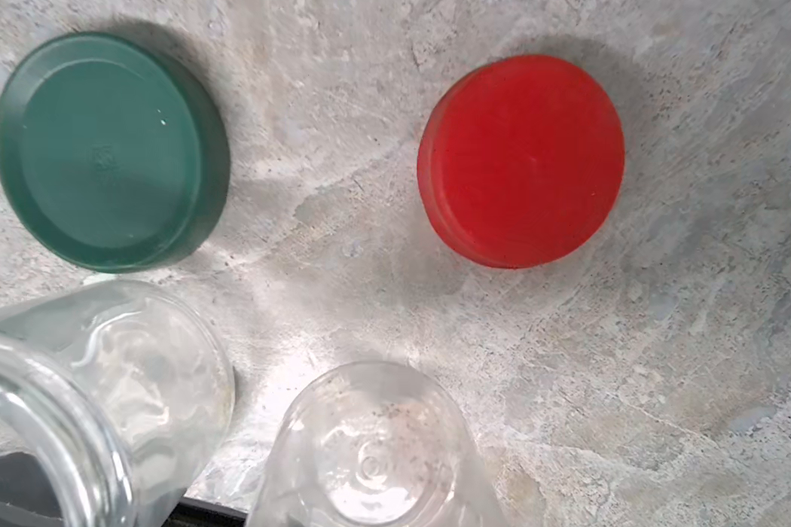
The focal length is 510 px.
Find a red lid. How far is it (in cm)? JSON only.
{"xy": [520, 159], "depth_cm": 17.1}
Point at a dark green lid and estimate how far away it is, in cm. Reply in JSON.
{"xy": [113, 156], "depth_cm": 18.9}
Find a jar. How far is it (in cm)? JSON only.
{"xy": [42, 429], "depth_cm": 12.2}
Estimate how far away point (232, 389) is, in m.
0.215
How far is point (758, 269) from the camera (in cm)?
20.3
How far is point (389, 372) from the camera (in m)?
0.213
